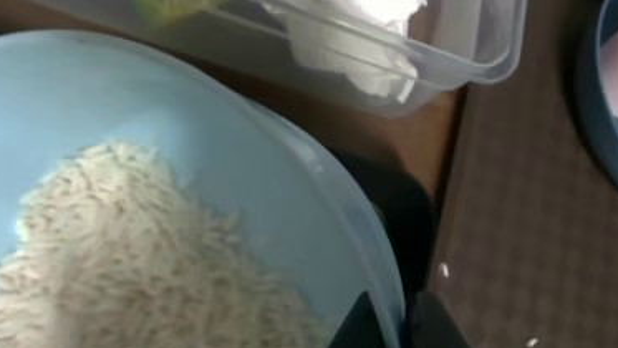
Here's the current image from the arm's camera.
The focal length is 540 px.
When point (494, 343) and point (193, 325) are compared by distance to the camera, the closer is point (193, 325).
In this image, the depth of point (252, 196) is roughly 13.1 cm.
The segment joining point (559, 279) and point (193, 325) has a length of 26.3 cm.
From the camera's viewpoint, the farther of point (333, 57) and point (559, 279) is point (559, 279).
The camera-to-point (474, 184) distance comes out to 32.4 cm.
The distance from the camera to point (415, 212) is 28.0 cm.
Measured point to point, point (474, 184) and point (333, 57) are 12.9 cm apart.
